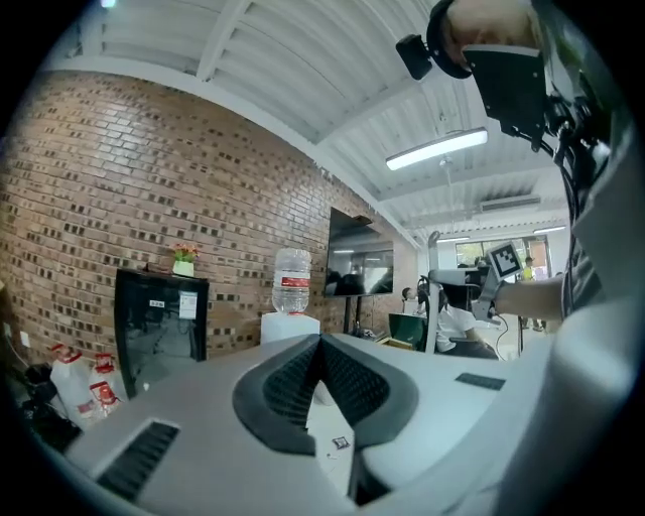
what is distance of pixel (251, 167) to the camera
Use a full sentence. Looking through the camera, pixel (251, 167) is about 1.2 meters away.
Along the viewing direction, how far away is pixel (422, 167)? Use a full sentence. The camera depth at pixel (422, 167) is 2.2 meters.
Is pixel (336, 303) or is pixel (374, 166) the farther one from the camera? Use a full sentence. Of the two, pixel (336, 303) and pixel (374, 166), the farther is pixel (374, 166).
For this image, determine the depth of pixel (335, 182). Use a full sentence. Pixel (335, 182) appears at a camera distance of 2.0 meters.
I want to know how far pixel (210, 292) is from the camera. Use a full sentence. The range from the camera to pixel (210, 292) is 0.9 meters.
Tell me how far it is between pixel (210, 292) and pixel (362, 175). Use a full sentence. The estimated distance from pixel (362, 175) to pixel (210, 292) is 2.9 meters.
If you measured straight from pixel (422, 167) to pixel (374, 166) with a ruler, what would you get? Use a full sentence. The actual distance between pixel (422, 167) and pixel (374, 166) is close to 0.9 meters.
